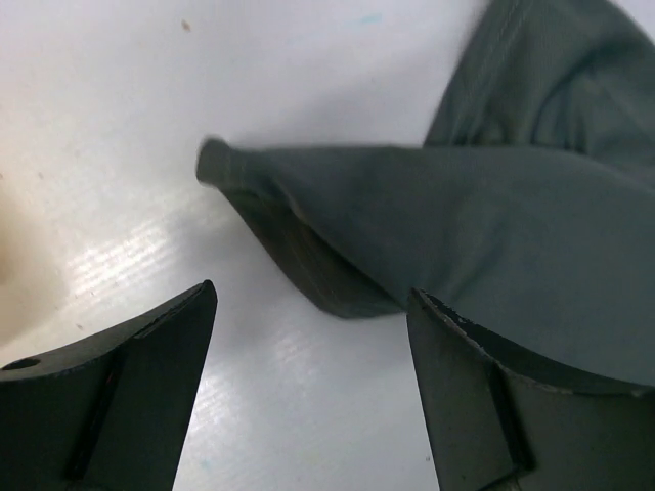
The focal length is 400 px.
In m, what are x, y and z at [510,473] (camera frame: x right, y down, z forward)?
(0.032, 0.039, 0.069)

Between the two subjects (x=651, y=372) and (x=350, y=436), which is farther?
(x=651, y=372)

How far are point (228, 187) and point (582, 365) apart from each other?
0.765 feet

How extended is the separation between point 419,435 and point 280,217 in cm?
15.2

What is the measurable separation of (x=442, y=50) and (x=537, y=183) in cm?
8.8

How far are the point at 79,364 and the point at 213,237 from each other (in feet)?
0.420

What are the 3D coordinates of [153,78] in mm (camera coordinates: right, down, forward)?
(-80, -79, 184)

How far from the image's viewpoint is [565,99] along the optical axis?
8.34 inches

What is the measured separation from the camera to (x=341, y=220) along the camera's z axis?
20.1cm

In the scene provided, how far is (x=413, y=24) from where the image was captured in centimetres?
20.7

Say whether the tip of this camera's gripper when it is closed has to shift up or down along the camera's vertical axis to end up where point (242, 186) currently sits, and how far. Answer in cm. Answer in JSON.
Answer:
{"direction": "up", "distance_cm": 4.7}

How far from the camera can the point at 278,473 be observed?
0.220 m

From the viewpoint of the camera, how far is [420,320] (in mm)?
131

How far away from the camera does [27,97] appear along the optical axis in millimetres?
175

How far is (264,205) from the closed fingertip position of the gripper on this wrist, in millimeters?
64

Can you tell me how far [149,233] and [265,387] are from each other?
99mm

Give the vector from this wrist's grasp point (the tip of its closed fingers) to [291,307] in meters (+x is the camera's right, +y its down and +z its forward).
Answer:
(-0.012, 0.013, 0.061)

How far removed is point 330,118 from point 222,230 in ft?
0.257

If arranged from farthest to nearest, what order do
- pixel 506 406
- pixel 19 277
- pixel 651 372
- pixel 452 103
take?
1. pixel 651 372
2. pixel 452 103
3. pixel 19 277
4. pixel 506 406

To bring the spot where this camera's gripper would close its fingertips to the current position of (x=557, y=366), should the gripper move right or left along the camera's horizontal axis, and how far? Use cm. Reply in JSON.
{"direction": "right", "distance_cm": 5.3}

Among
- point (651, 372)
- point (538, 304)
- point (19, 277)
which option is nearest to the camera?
point (19, 277)

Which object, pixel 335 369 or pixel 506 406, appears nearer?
pixel 506 406

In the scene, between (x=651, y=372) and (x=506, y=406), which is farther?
(x=651, y=372)

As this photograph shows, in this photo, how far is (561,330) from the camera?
0.781 feet

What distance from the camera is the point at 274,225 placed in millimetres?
199

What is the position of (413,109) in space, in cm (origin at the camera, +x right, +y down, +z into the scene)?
(4.7, -7.3, 21.2)

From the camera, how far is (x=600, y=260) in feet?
0.767
